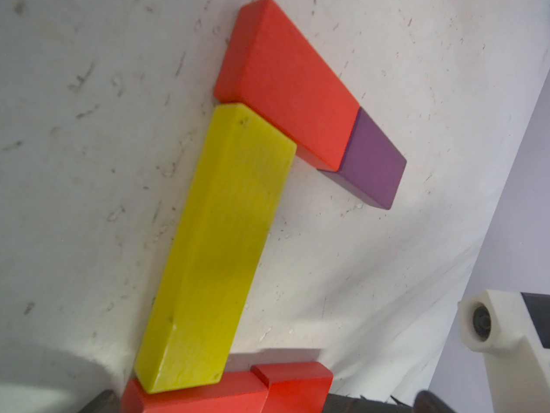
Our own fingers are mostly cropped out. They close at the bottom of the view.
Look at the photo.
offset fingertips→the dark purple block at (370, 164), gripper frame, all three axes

Right: 4.9 centimeters, up: 5.5 centimeters, forward: 8.1 centimeters

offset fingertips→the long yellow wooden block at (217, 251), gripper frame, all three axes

Left: 1.7 centimeters, up: 4.2 centimeters, forward: 2.2 centimeters

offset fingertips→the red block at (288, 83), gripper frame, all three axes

Right: 0.6 centimeters, up: 8.8 centimeters, forward: 4.6 centimeters

